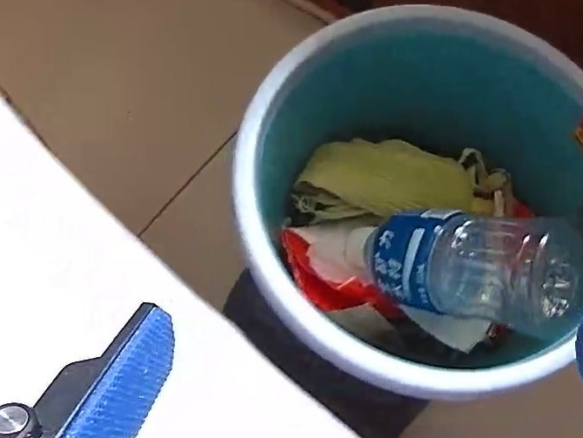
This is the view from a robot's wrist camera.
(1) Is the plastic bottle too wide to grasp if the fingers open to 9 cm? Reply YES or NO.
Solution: NO
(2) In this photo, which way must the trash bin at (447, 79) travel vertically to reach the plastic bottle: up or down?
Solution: down
